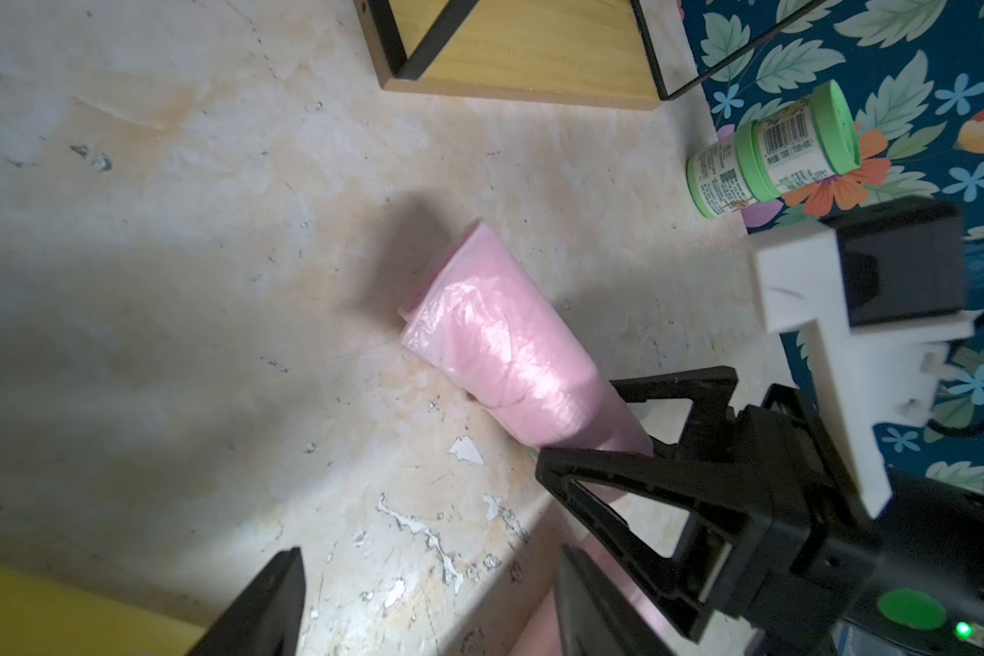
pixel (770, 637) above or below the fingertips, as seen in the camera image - Below
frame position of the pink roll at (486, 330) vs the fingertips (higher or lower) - Higher
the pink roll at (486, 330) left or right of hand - Right
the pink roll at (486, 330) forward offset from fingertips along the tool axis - 7.4 cm
